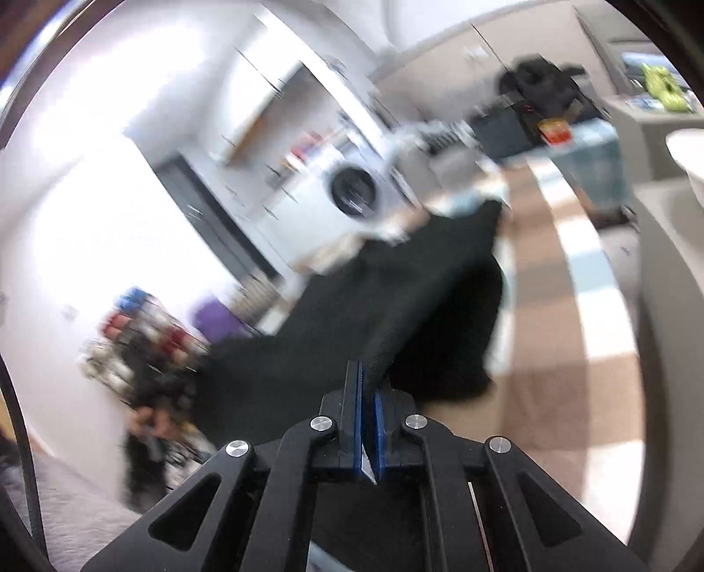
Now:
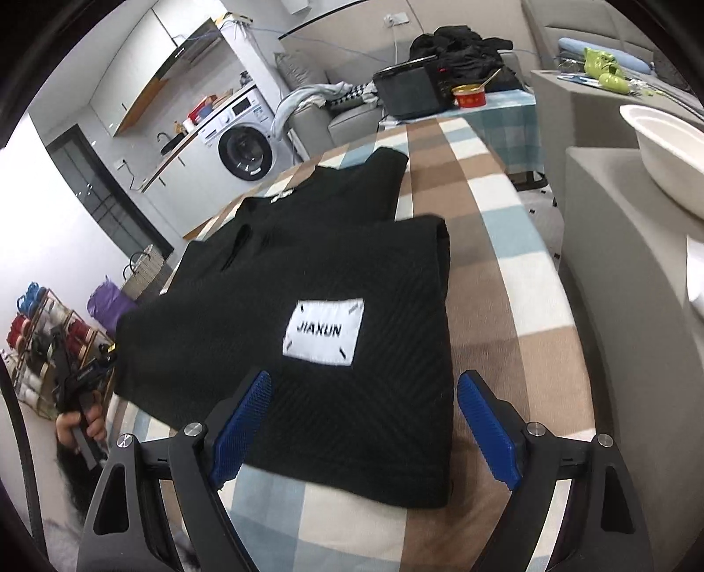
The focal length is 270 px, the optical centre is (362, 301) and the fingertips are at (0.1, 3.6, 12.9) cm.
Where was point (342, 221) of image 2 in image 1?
[451, 264]
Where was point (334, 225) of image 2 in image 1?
[445, 267]
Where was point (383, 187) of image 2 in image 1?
[486, 233]
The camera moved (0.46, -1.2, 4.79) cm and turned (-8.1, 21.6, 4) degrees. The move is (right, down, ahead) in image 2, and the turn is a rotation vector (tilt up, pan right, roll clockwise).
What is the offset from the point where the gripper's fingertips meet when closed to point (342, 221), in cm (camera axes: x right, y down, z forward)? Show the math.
In image 1: (451, 264)
Lens distortion: small
Corrected for the turn = (451, 264) rotated by (8.1, -21.6, -4) degrees = (343, 224)
Disparity in y = 224 − 221 = 3 px, too small to triangulate
Depth by eye ≈ 29.8 cm
Right of the camera ≈ -2.3 cm
Down from the camera ≈ -9.1 cm
Offset = (right, down, depth) − fingertips = (-2.3, -9.1, 29.8) − (0.1, 3.6, 12.9) = (-2.4, -12.7, 16.9) cm
Between the fingers? no
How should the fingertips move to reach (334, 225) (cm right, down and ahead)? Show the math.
In image 1: (445, 267)
Lens distortion: small
Corrected for the turn = (445, 267) rotated by (8.1, -21.6, -4) degrees = (338, 227)
Disparity in x = 338 − 334 = 4 px, too small to triangulate
Depth by eye ≈ 30.0 cm
Right of the camera ≈ -3.2 cm
Down from the camera ≈ -8.8 cm
Offset = (right, down, depth) − fingertips = (-3.2, -8.8, 30.0) − (0.1, 3.6, 12.9) = (-3.3, -12.4, 17.1) cm
Between the fingers? no
